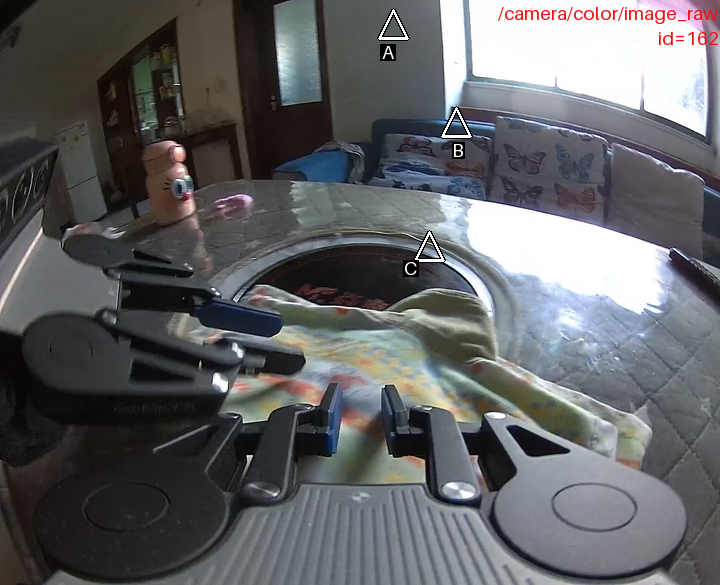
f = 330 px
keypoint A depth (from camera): 144.6cm.
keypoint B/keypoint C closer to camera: Keypoint C.
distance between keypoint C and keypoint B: 161.3cm.
